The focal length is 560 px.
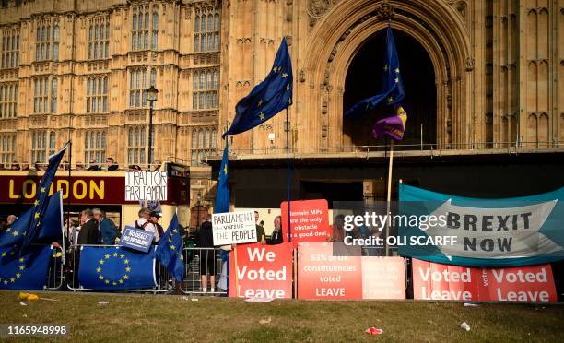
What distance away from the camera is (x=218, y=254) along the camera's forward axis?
53.3 ft

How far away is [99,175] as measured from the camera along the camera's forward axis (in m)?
26.0

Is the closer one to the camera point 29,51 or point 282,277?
point 282,277

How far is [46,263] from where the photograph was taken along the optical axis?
561 inches

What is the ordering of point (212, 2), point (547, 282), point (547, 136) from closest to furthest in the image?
point (547, 282)
point (547, 136)
point (212, 2)

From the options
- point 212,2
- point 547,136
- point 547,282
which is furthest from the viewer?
point 212,2

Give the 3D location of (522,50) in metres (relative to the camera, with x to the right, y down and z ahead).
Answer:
(10.93, -5.50, 25.38)

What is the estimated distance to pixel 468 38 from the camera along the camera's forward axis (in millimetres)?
27719

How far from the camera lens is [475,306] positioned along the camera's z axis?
39.1ft

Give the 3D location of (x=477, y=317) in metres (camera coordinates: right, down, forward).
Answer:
(3.75, 2.80, 10.73)

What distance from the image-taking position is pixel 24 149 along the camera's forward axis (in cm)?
4038

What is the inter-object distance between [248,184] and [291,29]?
936 cm

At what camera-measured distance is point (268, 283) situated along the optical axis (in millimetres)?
13289

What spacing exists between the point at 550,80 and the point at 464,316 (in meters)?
17.9

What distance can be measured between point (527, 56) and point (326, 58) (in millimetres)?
10263

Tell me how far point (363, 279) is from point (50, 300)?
714cm

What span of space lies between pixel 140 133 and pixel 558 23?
83.1ft

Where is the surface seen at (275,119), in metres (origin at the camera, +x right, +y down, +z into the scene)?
(-0.37, -2.76, 29.70)

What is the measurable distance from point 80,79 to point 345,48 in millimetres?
19856

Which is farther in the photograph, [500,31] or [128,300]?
[500,31]

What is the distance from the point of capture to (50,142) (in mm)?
39938

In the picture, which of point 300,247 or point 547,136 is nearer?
point 300,247

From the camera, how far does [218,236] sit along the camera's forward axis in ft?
43.9
